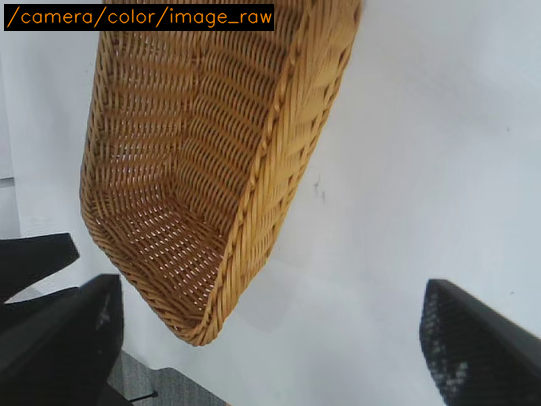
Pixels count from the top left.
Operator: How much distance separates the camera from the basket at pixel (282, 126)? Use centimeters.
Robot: I'd estimate 21.6 cm.
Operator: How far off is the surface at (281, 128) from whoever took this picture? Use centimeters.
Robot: The camera is 21.6 cm from the surface at (281, 128).
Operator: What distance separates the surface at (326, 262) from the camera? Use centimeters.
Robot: Maybe 31.7 cm.
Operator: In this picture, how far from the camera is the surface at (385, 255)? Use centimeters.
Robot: It's roughly 28.9 cm from the lens.
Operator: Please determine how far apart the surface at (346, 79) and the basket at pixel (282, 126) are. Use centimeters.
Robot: Close to 9.8 cm.
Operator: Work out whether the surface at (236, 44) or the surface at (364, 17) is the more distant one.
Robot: The surface at (236, 44) is further.
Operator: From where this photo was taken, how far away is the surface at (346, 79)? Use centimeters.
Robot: I'd say 29.2 cm.
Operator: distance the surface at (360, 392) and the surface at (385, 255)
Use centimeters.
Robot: I get 10.3 cm.
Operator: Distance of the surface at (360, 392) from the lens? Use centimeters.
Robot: 31.1 cm or so.
